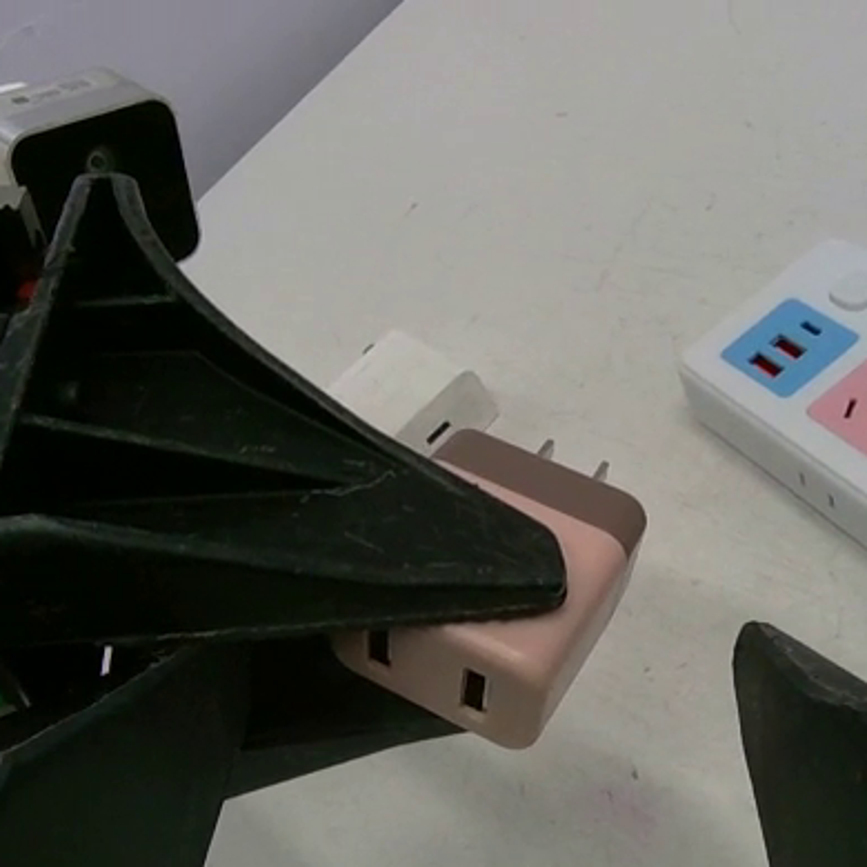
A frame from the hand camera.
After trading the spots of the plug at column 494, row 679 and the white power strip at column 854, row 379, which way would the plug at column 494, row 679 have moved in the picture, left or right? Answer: right
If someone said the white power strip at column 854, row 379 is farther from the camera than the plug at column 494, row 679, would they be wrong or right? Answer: right
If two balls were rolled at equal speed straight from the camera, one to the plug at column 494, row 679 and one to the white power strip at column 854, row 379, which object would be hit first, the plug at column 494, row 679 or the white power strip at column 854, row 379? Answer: the plug
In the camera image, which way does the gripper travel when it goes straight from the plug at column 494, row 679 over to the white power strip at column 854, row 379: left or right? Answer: right
